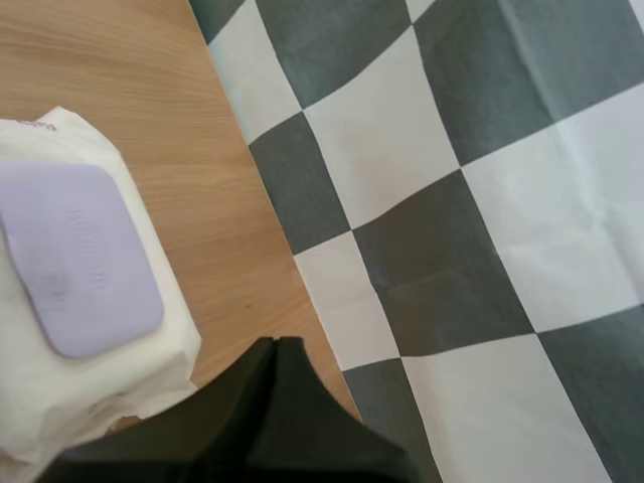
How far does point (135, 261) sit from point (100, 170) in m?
0.061

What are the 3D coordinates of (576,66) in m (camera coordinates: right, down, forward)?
(0.187, -0.133, 0.286)

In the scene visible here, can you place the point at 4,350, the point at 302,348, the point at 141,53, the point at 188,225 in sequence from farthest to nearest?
the point at 141,53, the point at 188,225, the point at 4,350, the point at 302,348

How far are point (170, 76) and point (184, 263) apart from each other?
0.217 m

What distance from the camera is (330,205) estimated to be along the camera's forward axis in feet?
1.498

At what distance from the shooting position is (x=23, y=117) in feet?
0.950

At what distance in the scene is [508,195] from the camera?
320mm

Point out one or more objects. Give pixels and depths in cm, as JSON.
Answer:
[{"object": "lid", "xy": [82, 258], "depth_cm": 21.3}]

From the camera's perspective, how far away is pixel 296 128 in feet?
1.515

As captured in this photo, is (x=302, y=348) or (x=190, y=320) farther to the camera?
(x=190, y=320)

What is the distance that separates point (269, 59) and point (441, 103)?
22.7 centimetres

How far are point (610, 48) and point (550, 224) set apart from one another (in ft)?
0.428

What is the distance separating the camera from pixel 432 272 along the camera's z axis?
1.252 feet

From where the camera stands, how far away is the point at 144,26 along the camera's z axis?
0.417 metres

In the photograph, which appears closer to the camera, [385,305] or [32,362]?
[32,362]

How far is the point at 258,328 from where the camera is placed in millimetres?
395

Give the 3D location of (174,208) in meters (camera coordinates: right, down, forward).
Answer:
(-0.141, -0.035, 0.367)

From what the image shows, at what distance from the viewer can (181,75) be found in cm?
43.9
